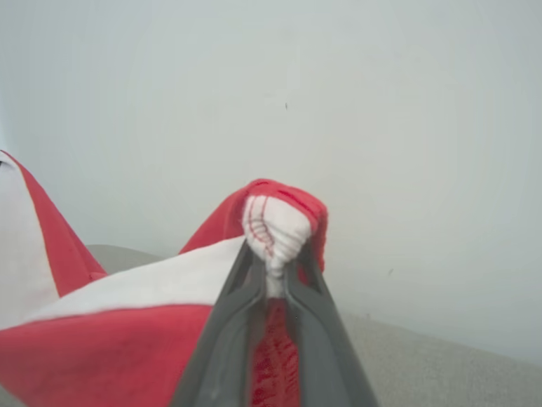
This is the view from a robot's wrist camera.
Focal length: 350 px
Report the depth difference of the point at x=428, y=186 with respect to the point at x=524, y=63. 8.3 cm
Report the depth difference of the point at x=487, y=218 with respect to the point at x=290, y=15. -9.4 cm
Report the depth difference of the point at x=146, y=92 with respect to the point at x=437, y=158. 27.0 cm
